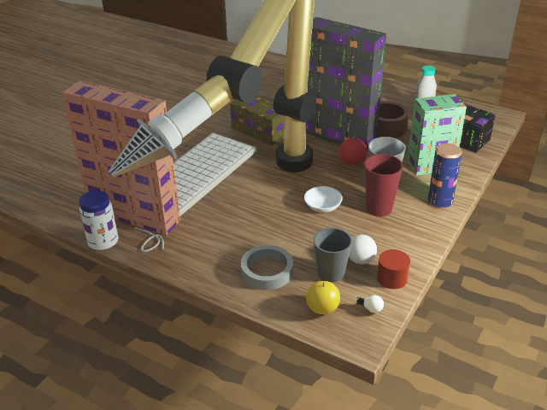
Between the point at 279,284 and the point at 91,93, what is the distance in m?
0.498

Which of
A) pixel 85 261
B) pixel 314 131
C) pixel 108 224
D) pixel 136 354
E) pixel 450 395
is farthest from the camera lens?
pixel 85 261

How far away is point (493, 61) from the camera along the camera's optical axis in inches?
135.07

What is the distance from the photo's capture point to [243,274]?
1267 millimetres

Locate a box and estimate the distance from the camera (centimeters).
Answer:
(433, 129), 146.4 centimeters

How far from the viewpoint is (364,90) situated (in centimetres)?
151.4

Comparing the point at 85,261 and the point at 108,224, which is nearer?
the point at 108,224

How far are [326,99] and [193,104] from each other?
1.805 feet

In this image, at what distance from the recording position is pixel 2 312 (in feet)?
6.939

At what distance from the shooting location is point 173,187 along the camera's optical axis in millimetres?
1355

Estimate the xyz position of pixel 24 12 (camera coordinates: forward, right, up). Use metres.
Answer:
(2.334, -0.855, 0.661)

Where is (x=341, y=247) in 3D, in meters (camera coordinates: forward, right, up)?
(1.271, 0.127, -0.079)

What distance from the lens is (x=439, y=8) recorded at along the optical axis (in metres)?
3.420

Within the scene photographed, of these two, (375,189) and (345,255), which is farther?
(375,189)

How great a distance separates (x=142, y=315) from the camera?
209.4 centimetres

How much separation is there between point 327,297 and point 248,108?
2.084 feet

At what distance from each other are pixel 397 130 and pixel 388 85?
0.269m

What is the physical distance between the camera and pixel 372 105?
1.540m
